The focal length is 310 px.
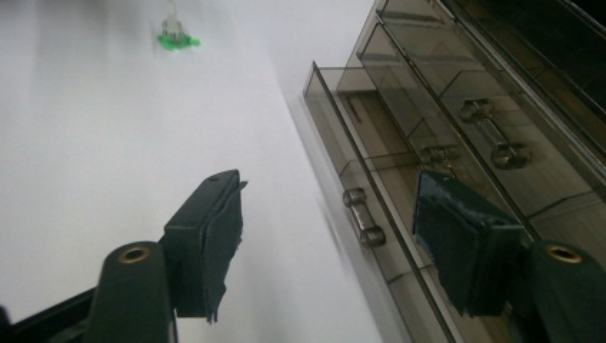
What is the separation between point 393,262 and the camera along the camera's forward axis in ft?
0.592

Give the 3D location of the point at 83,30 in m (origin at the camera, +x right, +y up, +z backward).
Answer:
(-0.159, 0.103, -0.223)

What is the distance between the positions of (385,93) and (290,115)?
0.225 feet

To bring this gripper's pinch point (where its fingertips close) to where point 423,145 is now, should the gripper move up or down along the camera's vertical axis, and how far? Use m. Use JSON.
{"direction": "up", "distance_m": 0.024}

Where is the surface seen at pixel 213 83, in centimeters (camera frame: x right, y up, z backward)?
(-6.4, 6.5, -22.6)

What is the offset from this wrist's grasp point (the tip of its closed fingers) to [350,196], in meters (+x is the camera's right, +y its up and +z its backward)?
(0.022, -0.007, -0.081)

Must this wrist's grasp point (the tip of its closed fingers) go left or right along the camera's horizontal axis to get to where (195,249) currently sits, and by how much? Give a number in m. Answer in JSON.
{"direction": "left", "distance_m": 0.031}

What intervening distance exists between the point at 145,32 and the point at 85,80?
0.065 m

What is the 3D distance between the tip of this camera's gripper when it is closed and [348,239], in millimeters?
80

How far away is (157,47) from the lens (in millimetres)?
232

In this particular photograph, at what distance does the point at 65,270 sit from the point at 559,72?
308mm

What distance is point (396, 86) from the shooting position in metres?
0.188

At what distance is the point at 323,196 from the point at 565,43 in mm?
187

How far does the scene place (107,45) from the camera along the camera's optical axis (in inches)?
8.70

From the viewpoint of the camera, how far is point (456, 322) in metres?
0.161

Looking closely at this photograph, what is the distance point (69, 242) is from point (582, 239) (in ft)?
0.709

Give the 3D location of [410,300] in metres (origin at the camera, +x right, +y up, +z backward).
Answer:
(0.060, -0.071, -0.171)

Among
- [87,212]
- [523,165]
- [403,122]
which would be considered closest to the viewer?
[523,165]

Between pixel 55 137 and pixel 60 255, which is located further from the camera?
pixel 55 137

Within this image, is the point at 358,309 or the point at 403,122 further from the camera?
the point at 403,122

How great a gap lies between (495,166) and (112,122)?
0.209 meters

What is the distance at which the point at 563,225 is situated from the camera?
0.382 ft

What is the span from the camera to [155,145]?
0.187m

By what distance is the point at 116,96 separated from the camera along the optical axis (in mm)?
199

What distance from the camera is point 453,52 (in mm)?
148

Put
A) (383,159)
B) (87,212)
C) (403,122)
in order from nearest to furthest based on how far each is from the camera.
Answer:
1. (87,212)
2. (403,122)
3. (383,159)
